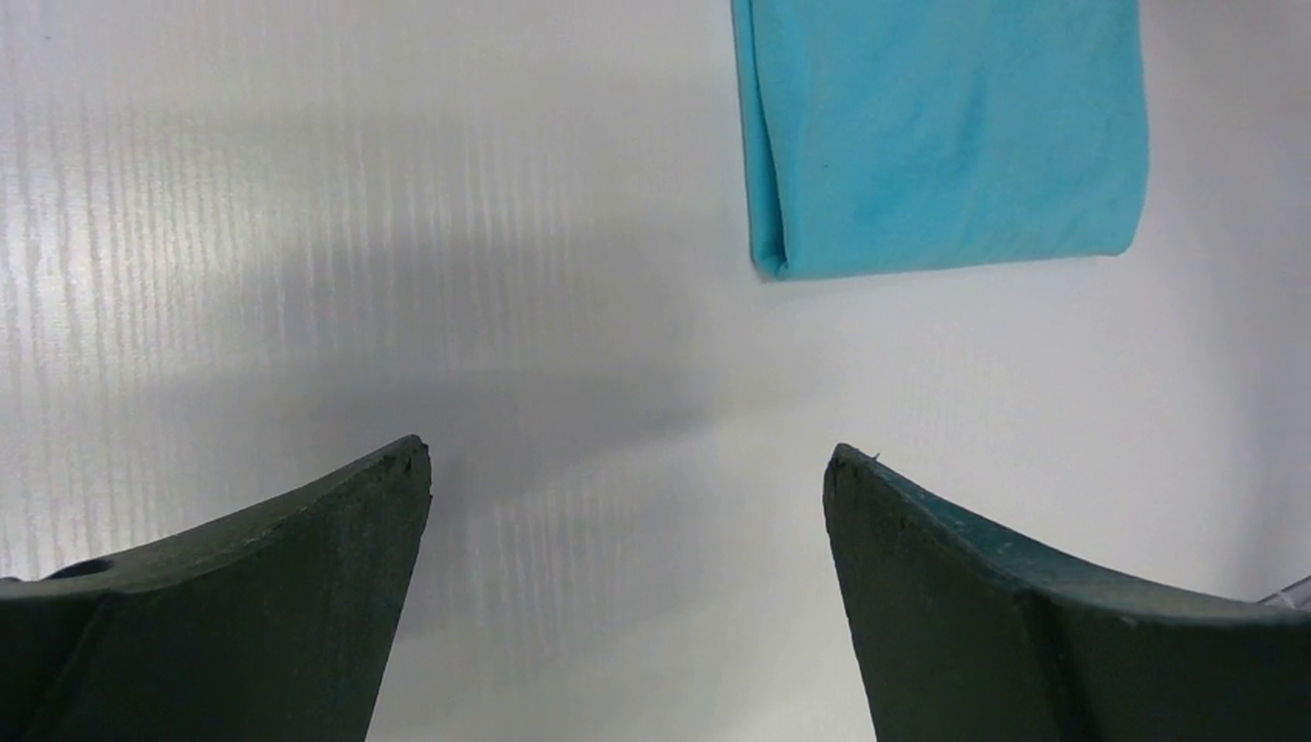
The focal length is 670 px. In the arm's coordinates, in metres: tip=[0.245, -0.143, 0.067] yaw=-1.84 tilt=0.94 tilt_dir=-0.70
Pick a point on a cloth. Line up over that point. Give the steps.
Cloth: pixel (943, 115)
Where the gripper would land: (539, 422)
Offset right in the picture ≈ 0.159 m
Offset up in the picture ≈ 0.112 m
Picture right, in the arm's axes = (cos(yaw), sin(yaw)) = (cos(-1.84), sin(-1.84)) = (-0.266, -0.964)
Picture up, in the arm's axes = (-sin(yaw), cos(yaw)) = (0.964, -0.266)
Move = offset right · picture right + offset up · picture up = 0.159 · (-0.266, -0.964) + 0.112 · (0.964, -0.266) = (0.066, -0.183) m
Goal = tip + move = (0.245, -0.143) + (0.066, -0.183) = (0.311, -0.326) m
Length of the move = √(0.066² + (-0.183)²) = 0.195 m
Lined up already (within 0.02 m)? 0.195 ≥ 0.02, so no
